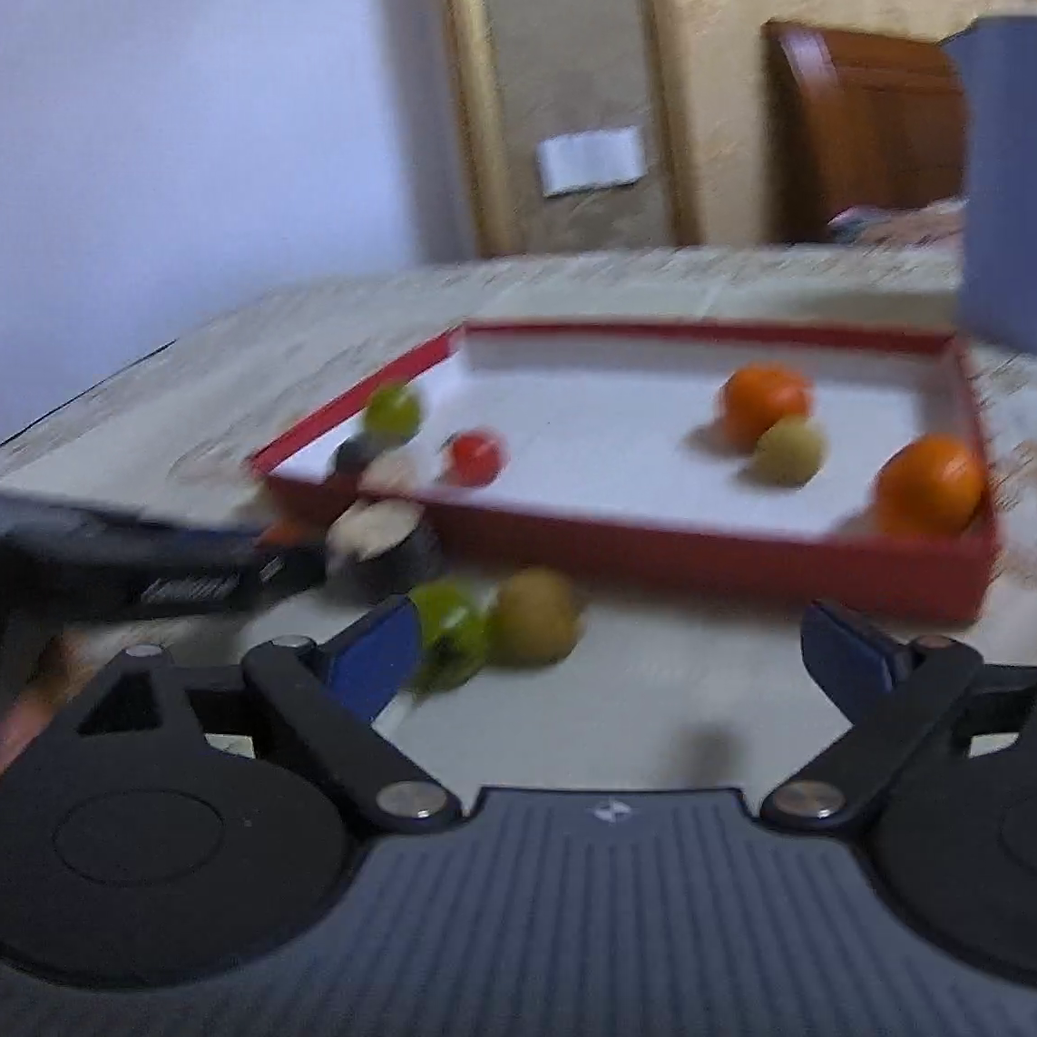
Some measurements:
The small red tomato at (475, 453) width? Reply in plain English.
To grasp the small red tomato at (475, 453), the gripper must open about 3 cm.
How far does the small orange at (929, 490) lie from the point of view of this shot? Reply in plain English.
From the look of it, the small orange at (929, 490) is 21 cm from the camera.
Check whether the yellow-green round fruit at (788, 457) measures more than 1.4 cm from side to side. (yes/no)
Yes.
